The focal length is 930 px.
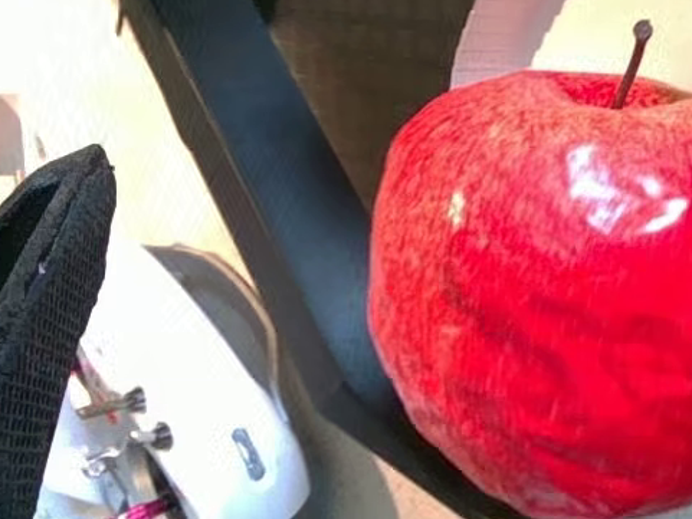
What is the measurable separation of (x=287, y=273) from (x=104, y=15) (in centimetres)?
22.3

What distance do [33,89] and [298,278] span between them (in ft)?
1.141

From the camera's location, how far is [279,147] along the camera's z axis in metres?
0.297

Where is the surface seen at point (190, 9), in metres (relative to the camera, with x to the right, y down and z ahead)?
(-0.053, -0.085, 0.316)

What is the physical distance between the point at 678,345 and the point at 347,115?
17.4 centimetres

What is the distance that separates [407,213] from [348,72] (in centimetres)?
14.1

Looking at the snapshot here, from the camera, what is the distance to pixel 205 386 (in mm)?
327

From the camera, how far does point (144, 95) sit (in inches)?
16.68

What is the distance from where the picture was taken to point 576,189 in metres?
0.126

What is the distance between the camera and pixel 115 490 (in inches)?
15.93

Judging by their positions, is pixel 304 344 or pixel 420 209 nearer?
pixel 420 209

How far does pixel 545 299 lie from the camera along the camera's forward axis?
5.03 inches

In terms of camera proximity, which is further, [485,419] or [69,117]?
[69,117]

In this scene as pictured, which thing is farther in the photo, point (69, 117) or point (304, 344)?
point (69, 117)

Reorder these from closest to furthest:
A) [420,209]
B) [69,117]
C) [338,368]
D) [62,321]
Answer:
[62,321], [420,209], [338,368], [69,117]

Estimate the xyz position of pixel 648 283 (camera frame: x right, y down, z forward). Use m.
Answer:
(0.040, 0.003, 0.123)

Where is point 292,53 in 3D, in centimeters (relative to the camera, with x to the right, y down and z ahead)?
(-1.7, -6.7, 30.1)

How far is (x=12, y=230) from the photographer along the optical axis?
0.102 m

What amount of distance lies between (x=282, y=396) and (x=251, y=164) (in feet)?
0.348

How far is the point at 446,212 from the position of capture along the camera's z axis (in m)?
0.137

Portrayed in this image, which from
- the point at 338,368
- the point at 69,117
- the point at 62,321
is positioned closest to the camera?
the point at 62,321

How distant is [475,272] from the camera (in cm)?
13.3
